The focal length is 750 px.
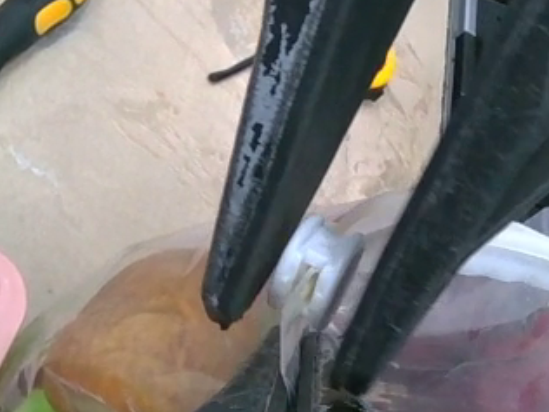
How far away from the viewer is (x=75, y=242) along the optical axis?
353 mm

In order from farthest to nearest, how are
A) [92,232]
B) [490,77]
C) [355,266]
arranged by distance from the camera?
[92,232]
[355,266]
[490,77]

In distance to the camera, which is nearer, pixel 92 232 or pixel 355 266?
pixel 355 266

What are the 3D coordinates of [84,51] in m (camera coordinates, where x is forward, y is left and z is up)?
(0.396, 0.097, 0.079)

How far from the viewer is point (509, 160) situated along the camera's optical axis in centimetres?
9.2

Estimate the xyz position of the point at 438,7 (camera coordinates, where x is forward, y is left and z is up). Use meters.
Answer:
(0.555, -0.123, 0.148)

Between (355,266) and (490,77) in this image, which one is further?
(355,266)

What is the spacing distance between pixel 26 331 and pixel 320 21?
27.1cm

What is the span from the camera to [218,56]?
0.437 meters

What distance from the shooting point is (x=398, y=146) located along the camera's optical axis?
47.7 centimetres

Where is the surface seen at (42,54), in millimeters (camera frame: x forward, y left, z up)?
(385, 114, 75)

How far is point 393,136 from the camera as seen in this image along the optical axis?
479 millimetres

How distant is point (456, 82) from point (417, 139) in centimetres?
6.5

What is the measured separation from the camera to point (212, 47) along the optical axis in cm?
43.8

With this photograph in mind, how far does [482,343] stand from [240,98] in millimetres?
297

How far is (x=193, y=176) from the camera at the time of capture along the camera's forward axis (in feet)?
1.304

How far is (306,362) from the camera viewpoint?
0.120 meters

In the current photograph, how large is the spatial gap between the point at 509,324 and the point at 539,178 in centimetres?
5.6

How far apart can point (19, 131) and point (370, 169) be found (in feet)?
0.662

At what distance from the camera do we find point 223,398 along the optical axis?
4.06 inches

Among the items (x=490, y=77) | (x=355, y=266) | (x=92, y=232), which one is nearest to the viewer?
(x=490, y=77)
